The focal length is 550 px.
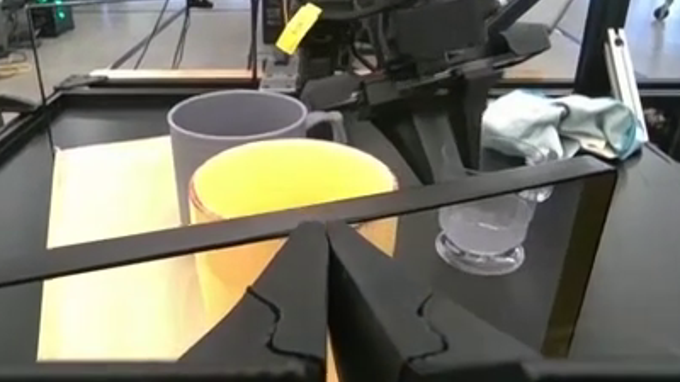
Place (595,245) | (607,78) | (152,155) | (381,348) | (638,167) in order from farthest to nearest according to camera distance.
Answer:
(607,78)
(638,167)
(152,155)
(595,245)
(381,348)

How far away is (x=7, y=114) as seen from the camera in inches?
26.77

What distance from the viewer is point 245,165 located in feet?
0.845

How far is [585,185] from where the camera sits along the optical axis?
0.603 feet

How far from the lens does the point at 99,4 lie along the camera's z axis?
4.593 meters

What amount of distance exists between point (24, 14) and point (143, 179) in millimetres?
4626

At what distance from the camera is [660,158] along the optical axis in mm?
613

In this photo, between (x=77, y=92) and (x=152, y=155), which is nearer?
(x=152, y=155)

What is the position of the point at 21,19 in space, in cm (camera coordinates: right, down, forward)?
(-260.4, -139.8, 412.4)

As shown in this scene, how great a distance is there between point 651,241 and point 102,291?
0.423 meters

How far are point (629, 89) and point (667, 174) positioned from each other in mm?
151

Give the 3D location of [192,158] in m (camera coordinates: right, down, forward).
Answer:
(-0.087, -0.019, 0.316)

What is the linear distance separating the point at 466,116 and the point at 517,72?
50.3 cm

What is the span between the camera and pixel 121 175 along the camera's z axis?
1.503ft

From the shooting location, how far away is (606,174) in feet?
0.580

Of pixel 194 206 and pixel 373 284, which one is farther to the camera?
pixel 194 206

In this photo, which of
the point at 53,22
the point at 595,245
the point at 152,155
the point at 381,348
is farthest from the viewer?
the point at 53,22

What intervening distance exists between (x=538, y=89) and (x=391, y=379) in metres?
0.793

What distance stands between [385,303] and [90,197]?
407mm

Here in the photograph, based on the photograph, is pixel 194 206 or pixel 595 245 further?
pixel 194 206

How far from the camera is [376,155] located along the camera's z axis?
607 mm

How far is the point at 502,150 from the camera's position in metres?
0.615

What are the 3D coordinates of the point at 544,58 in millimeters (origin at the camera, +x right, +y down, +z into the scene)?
(328, -216, 920)
